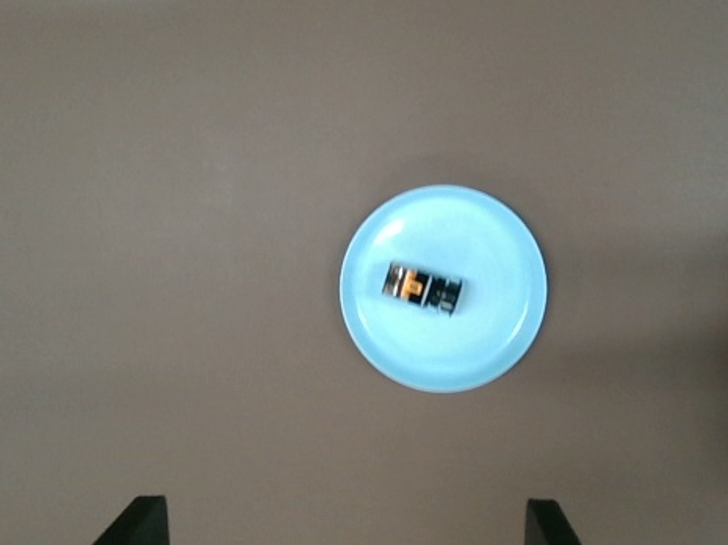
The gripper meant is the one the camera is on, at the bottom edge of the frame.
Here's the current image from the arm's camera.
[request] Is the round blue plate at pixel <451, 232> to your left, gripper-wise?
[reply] no
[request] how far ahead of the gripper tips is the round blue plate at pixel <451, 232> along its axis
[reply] 39.4 cm
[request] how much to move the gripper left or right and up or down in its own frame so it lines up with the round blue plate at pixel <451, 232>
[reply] right 6.9 cm; up 9.1 cm
